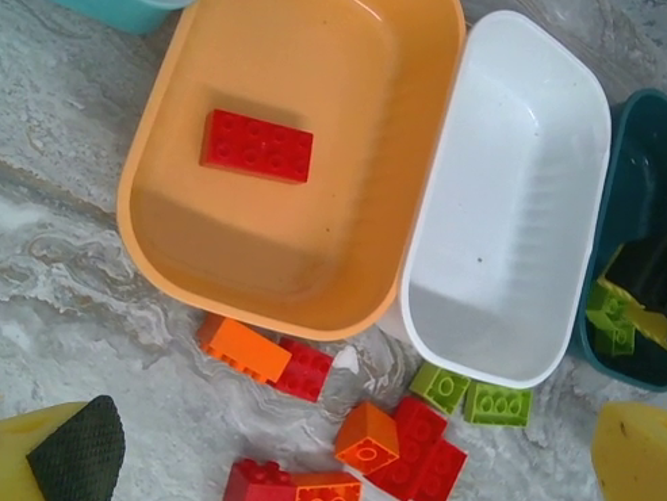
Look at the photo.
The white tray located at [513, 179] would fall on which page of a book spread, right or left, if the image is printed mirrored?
Left.
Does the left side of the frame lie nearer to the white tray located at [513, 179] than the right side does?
No.
